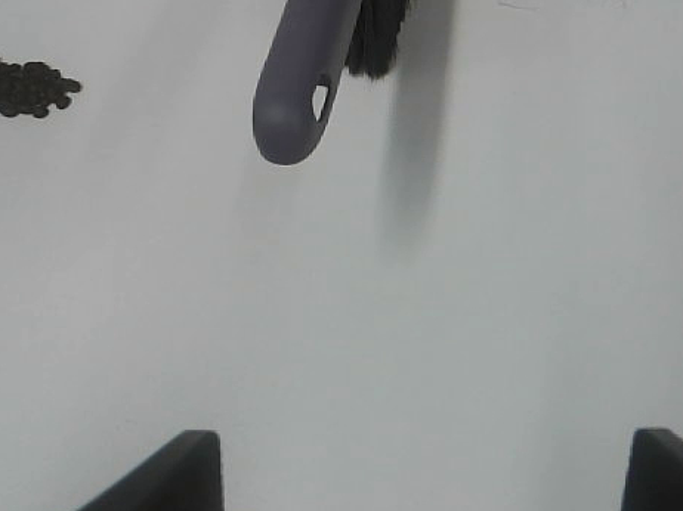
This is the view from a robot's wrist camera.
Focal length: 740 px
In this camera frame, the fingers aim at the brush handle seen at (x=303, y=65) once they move up.
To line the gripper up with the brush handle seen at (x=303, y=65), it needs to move 4.4 cm left.
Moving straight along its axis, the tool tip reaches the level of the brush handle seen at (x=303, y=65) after 21.4 cm.
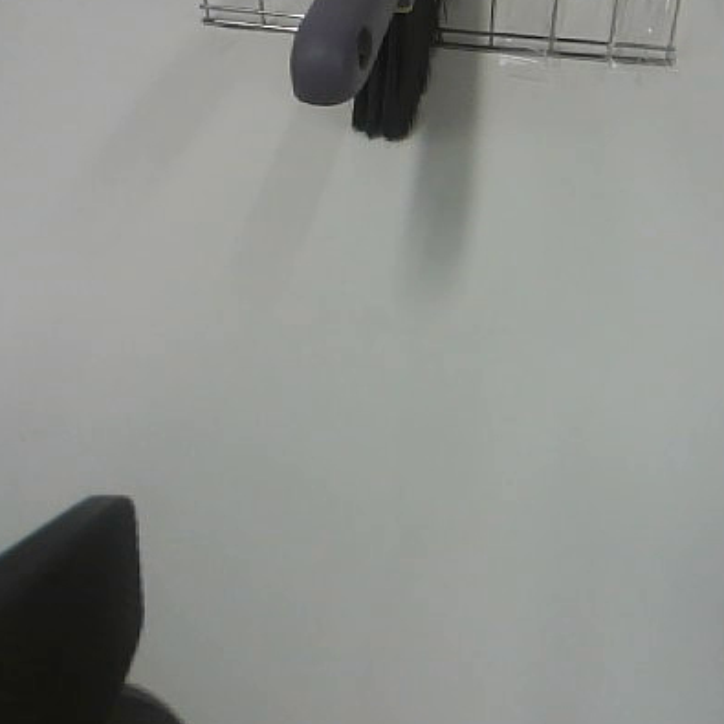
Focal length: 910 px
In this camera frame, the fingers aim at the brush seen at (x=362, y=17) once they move up.
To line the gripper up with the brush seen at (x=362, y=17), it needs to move 3.4 cm left.
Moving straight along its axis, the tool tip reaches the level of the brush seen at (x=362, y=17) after 29.5 cm.
